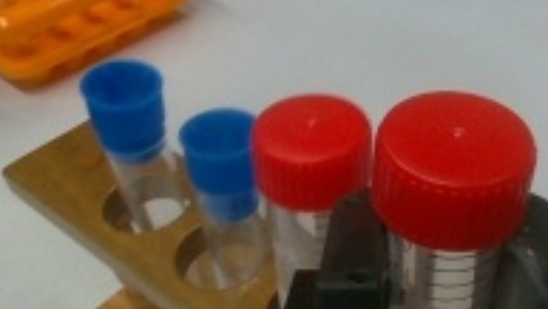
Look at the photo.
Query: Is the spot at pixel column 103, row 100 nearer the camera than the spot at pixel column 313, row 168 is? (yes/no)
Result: No.
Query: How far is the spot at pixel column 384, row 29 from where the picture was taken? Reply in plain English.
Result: Roughly 38.6 cm.
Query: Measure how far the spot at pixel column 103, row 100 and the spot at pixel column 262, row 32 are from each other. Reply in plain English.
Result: Looks like 27.5 cm.
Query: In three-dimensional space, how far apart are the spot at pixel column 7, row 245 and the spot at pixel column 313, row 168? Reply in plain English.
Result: It comes to 24.0 cm.
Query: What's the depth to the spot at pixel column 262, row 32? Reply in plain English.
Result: Maybe 40.2 cm.
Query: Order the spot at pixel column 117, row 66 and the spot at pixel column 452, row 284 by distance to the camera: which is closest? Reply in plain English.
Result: The spot at pixel column 452, row 284 is closer.
